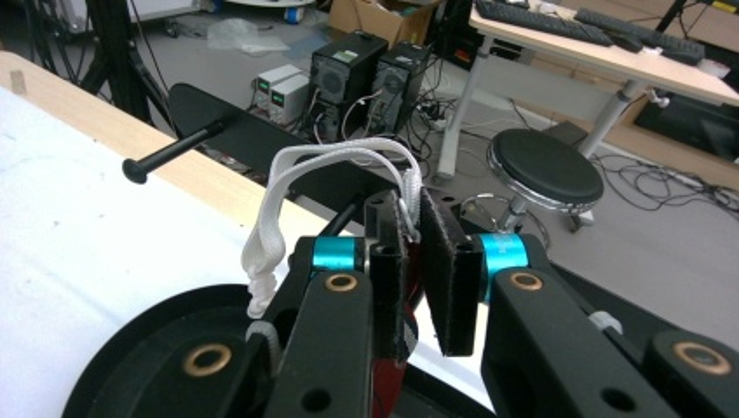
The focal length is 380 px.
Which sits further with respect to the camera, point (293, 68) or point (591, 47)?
point (293, 68)

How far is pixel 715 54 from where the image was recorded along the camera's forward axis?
4.730ft

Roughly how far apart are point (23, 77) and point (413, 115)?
65.59 inches

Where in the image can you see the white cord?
(405, 202)

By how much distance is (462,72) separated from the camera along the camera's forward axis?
8.379 feet

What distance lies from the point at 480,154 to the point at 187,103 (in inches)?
73.21

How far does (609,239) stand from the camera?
1.576 m

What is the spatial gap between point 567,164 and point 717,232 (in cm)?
135.2

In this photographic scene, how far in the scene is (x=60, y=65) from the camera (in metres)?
1.055

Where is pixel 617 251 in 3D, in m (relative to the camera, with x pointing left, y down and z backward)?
(-1.011, 0.176, -1.530)

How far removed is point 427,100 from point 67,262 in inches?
76.09

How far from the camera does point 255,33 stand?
7.664ft

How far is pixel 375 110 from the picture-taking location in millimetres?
1719

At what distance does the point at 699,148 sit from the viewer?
201.5 cm

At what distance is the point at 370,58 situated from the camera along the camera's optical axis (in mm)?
1534

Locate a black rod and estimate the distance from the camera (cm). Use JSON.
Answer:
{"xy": [169, 152], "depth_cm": 13.3}

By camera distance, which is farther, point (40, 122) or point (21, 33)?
point (21, 33)

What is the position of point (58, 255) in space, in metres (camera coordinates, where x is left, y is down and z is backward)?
(0.246, 0.037, -0.298)

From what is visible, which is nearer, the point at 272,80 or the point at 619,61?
the point at 619,61
